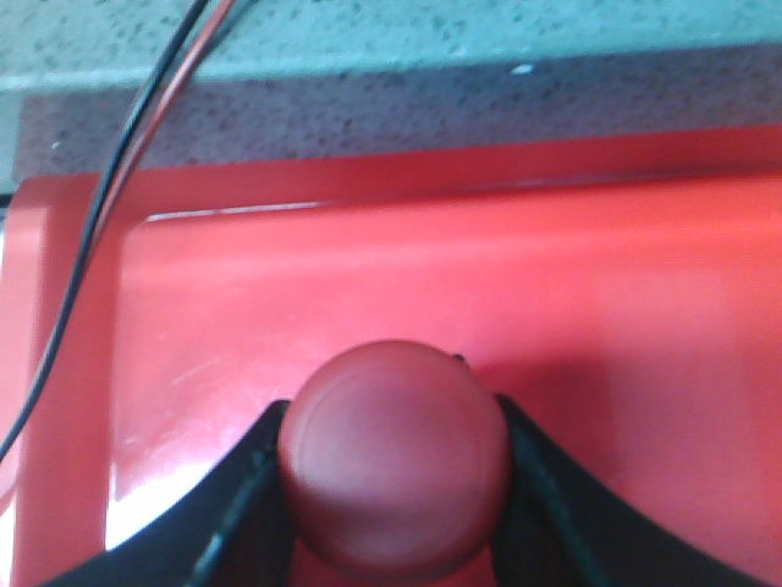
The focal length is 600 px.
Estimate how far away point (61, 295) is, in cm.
18.9
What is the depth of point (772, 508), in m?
0.187
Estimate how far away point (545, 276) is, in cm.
20.8
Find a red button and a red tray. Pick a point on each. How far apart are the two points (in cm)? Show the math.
Red button: pixel (395, 455), depth ≈ 9.2 cm
Red tray: pixel (615, 305), depth ≈ 20.5 cm
Gap across the image ≈ 7.8 cm
Depth gap = 20.5 − 9.2 = 11.3 cm
Total distance = √(gap across the image² + depth gap²) = √(7.8² + 11.3²) = 13.7 cm
